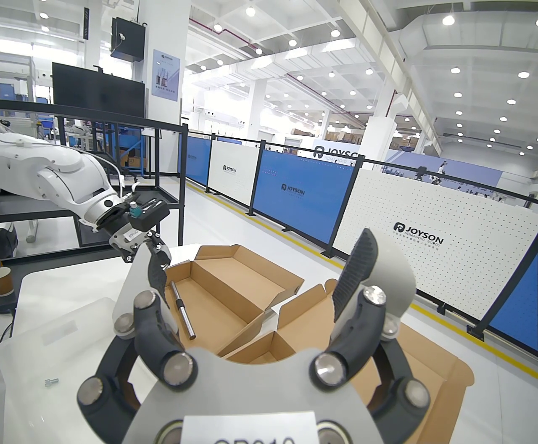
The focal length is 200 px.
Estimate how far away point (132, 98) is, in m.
2.460
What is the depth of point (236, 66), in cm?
490.1
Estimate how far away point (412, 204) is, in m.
1.518
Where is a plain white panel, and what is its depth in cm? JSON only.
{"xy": [230, 168], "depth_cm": 310.9}
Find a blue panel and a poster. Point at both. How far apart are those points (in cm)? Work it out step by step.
Blue panel: at (294, 188), depth ≈ 234.5 cm
Poster: at (164, 76), depth ≈ 252.8 cm
Gap across the image ≈ 224.5 cm
Depth gap = 252.8 − 234.5 = 18.3 cm
Total distance = √(gap across the image² + depth gap²) = √(224.5² + 18.3²) = 225.2 cm
